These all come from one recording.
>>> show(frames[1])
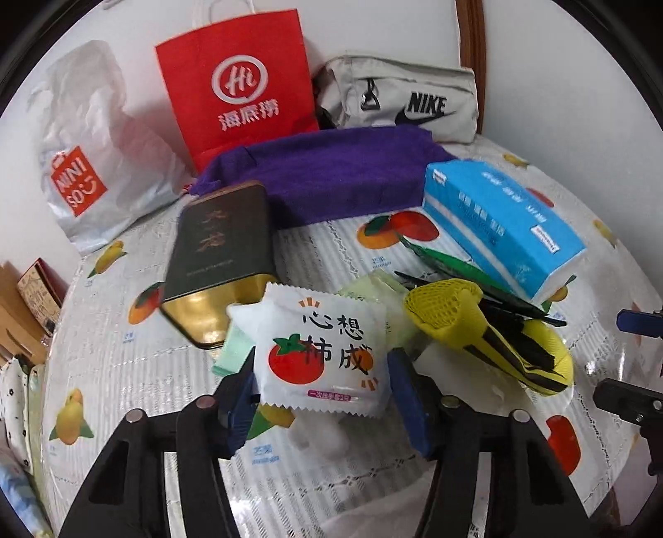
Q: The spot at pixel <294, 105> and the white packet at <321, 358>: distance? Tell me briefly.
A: Roughly 16.0 inches in a straight line.
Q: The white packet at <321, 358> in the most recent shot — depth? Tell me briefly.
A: 4.1 inches or so.
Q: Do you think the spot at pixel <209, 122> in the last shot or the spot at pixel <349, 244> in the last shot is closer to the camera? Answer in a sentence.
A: The spot at pixel <349, 244> in the last shot is nearer.
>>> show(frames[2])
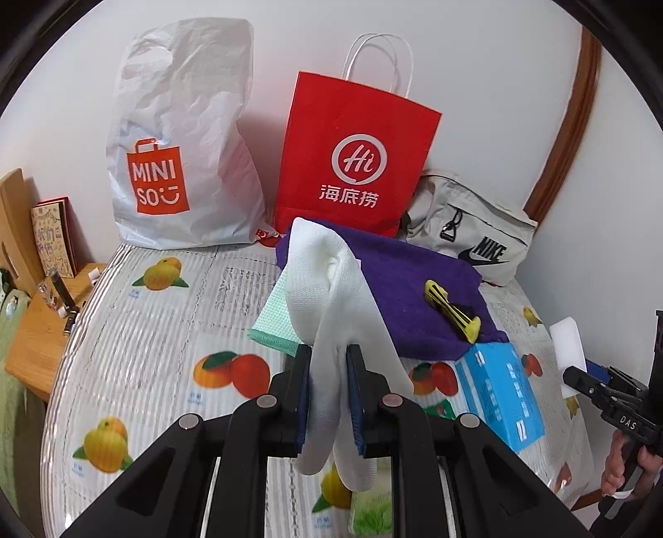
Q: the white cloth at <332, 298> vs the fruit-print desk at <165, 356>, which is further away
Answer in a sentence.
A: That's the fruit-print desk.
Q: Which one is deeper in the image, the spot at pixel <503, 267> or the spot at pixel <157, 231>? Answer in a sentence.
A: I'd go with the spot at pixel <503, 267>.
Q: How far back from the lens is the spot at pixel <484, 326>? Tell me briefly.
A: Roughly 14.0 inches from the viewpoint.
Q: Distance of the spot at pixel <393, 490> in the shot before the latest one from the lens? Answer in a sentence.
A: It's roughly 4.1 inches from the lens.
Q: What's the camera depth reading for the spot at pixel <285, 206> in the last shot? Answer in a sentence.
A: It's about 15.7 inches away.
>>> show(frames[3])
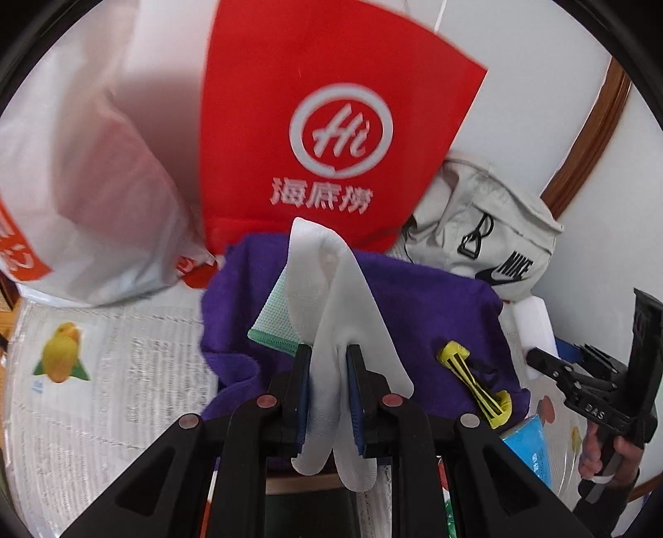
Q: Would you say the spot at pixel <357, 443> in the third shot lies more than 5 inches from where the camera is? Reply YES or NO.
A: NO
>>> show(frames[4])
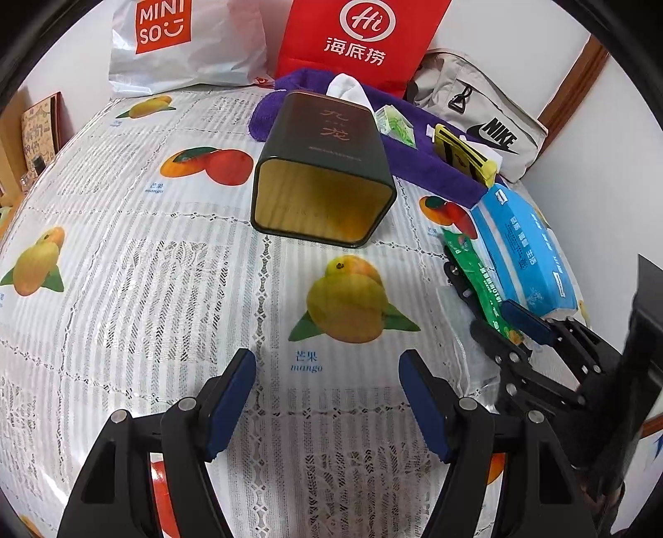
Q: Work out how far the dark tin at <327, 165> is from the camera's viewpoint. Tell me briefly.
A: Roughly 4.8 inches.
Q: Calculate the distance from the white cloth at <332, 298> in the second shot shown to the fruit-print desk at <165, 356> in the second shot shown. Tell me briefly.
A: Looks like 9.1 inches.
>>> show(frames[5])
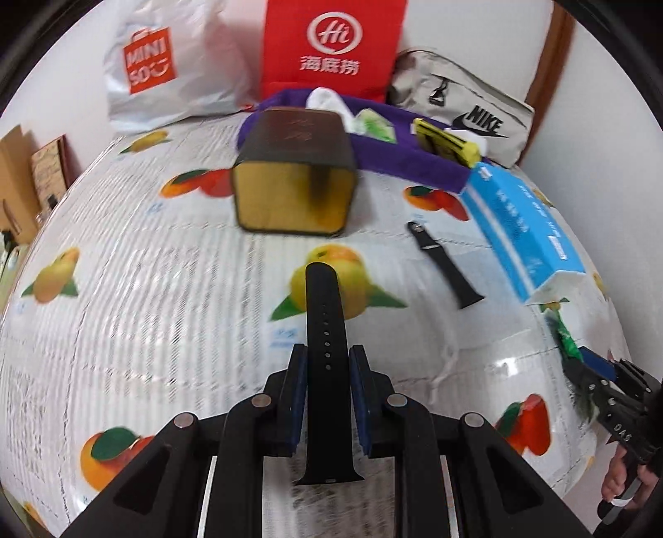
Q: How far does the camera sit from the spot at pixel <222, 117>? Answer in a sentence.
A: It's 12.3 inches away.
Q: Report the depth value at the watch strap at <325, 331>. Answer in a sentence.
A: It's 5.1 inches away.
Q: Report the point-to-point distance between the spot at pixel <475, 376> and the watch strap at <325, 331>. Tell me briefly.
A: Roughly 4.1 inches in a straight line.
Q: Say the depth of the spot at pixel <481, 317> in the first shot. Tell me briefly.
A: Approximately 3.0 inches.
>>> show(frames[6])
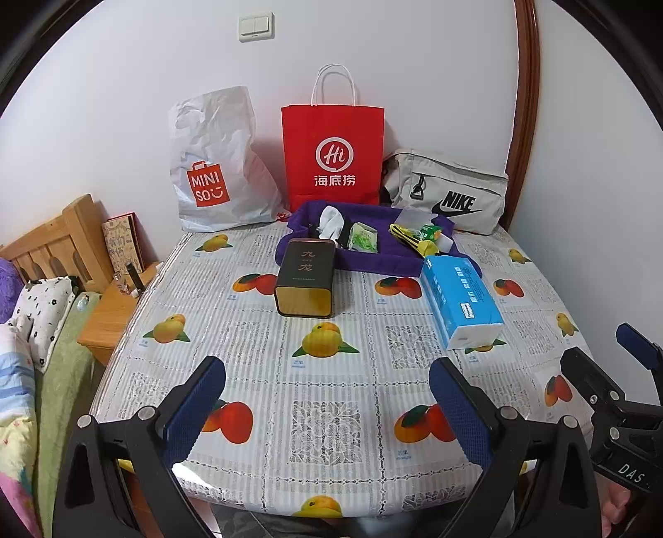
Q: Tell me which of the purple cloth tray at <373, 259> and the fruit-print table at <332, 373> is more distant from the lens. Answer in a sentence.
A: That would be the purple cloth tray.
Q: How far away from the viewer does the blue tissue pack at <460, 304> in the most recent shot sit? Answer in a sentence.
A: It's 12.6 inches away.
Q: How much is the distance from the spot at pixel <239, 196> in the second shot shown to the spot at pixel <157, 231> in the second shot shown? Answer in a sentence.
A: I'd say 5.3 inches.
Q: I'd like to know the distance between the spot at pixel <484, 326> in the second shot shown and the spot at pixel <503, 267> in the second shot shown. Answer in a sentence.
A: They're about 8.3 inches apart.
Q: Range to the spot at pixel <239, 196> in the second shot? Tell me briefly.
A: Roughly 12.5 inches from the viewpoint.
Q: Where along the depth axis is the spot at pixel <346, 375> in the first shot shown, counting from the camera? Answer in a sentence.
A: The camera is 4.1 inches from the spot at pixel <346, 375> in the first shot shown.
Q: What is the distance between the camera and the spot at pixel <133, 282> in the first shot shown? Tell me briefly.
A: Looks like 9.2 inches.
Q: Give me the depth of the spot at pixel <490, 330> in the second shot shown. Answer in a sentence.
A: I'd say 13.5 inches.
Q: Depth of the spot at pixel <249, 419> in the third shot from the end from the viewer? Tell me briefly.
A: 4.3 inches or so.
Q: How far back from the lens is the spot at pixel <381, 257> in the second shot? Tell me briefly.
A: Around 17.3 inches.
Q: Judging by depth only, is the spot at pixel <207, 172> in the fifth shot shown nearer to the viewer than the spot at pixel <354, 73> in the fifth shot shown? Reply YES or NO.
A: YES
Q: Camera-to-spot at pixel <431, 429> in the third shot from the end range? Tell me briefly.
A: 2.8 inches.
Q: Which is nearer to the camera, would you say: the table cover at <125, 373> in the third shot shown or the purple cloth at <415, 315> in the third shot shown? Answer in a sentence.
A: The table cover is closer.
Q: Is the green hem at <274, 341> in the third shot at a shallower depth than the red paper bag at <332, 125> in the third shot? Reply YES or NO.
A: YES
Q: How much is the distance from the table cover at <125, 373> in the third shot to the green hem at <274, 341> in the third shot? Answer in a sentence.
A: It's about 6.1 inches.
